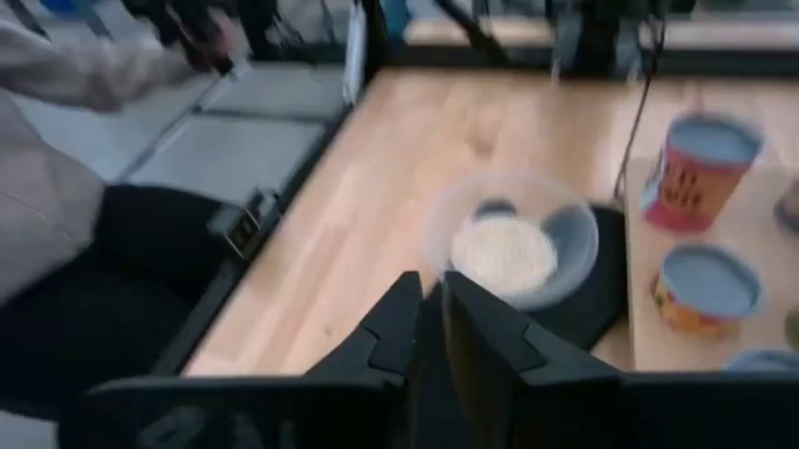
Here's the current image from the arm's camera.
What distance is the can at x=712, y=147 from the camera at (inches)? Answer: 12.3
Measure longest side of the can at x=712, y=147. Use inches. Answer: 3.8
